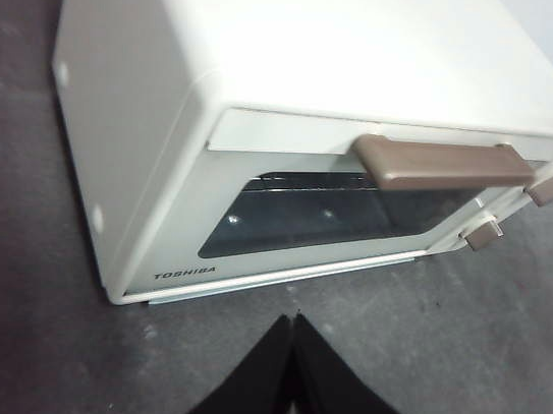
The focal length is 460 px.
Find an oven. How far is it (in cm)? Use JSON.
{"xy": [295, 62], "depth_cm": 19.3}
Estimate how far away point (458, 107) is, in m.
0.251
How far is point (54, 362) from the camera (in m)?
0.275
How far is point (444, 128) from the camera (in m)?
0.241
